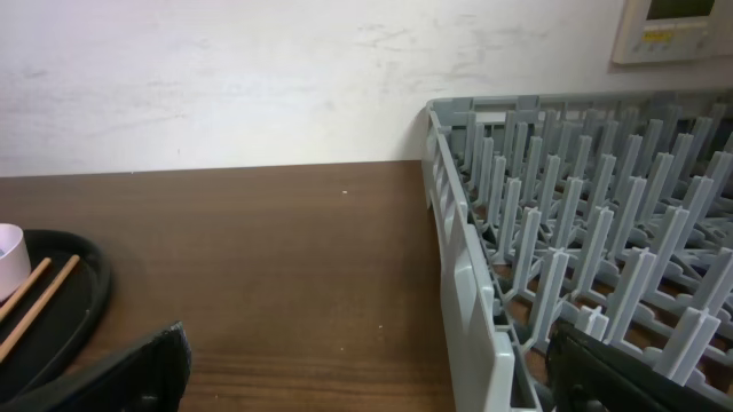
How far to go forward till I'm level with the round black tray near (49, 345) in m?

about 0.160 m

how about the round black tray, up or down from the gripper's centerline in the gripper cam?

down

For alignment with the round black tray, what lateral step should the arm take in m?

left 0.266 m

